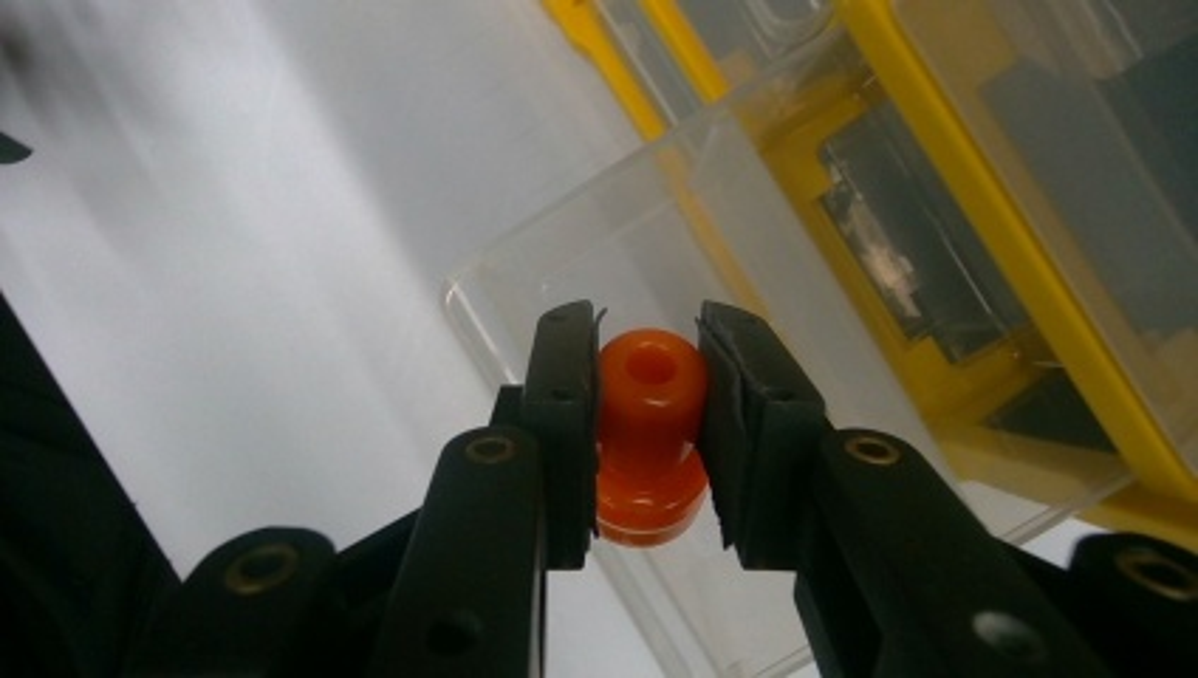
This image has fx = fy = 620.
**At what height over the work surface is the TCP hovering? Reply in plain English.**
I'd estimate 225mm.

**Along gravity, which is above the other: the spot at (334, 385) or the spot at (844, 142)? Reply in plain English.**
It's the spot at (844, 142).

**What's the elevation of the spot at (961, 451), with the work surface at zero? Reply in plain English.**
Its height is 150mm.

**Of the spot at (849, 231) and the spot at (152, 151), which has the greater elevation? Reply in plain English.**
It's the spot at (849, 231).

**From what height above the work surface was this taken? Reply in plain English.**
It's 337mm up.

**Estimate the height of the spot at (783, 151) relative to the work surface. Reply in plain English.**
Its height is 126mm.

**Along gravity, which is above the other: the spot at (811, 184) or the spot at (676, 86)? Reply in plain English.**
The spot at (811, 184) is higher.

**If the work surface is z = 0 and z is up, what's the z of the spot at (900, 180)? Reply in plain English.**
It's 133mm up.

